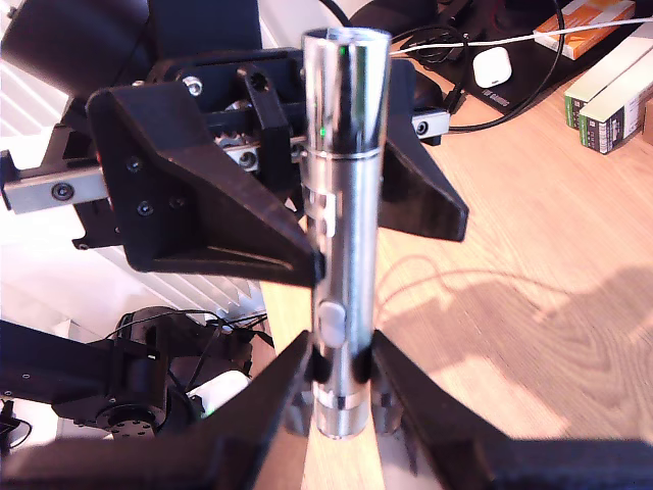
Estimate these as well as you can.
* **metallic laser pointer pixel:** [346, 236]
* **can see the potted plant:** 0
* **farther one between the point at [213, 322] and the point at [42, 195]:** the point at [213, 322]
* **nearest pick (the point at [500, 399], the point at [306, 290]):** the point at [500, 399]
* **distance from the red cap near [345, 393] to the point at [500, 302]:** not in frame
